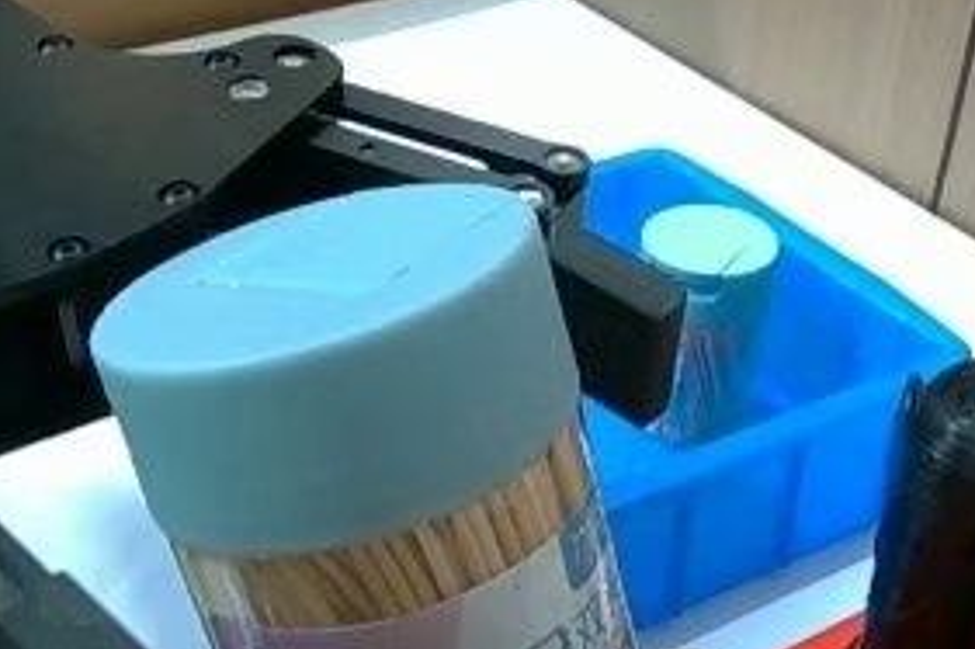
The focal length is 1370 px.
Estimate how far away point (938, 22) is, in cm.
63.5
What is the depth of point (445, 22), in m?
0.861
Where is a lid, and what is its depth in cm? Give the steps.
Pixel: (324, 376)
Edges: (128, 441), (556, 298)
Size in the image = √((556 − 128)² + (441 − 298)²) = 451 px
Physical size ≈ 4.2 cm
Depth = focal length × physical size ÷ size in the image = 1370 × 4.2 ÷ 451 = 12.8 cm
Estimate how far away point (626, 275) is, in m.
0.177
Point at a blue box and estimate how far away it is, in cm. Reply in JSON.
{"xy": [709, 515], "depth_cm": 42.6}
